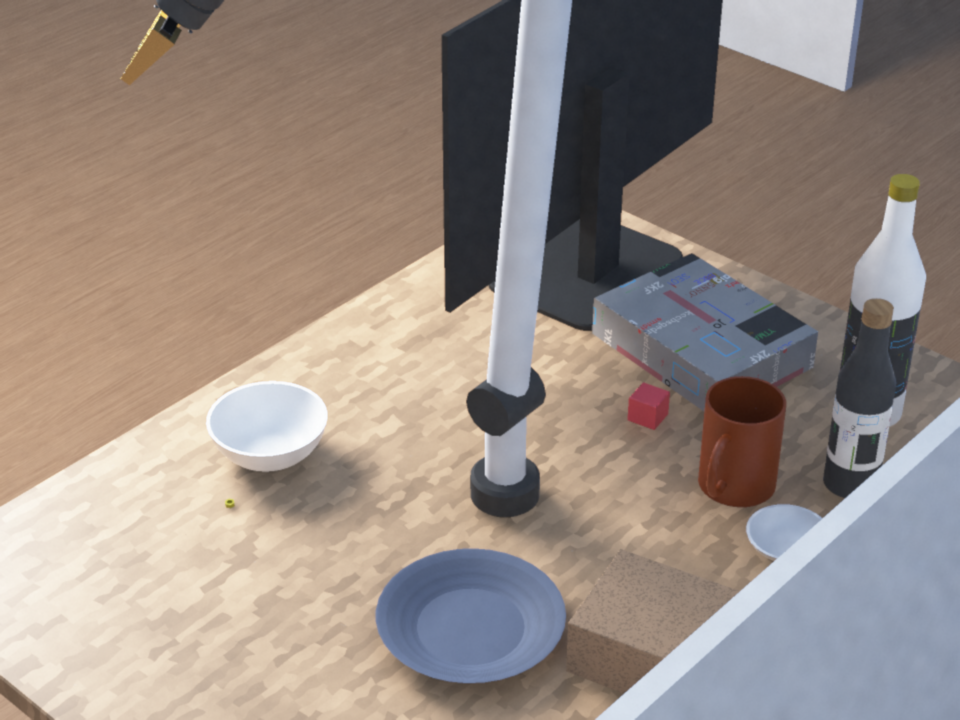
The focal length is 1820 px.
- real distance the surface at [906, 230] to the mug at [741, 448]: 0.29 m
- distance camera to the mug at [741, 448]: 1.90 m
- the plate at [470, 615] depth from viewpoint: 1.81 m
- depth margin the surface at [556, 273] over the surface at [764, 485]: 0.35 m
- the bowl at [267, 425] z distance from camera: 2.04 m
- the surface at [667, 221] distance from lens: 4.04 m
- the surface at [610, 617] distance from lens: 1.72 m
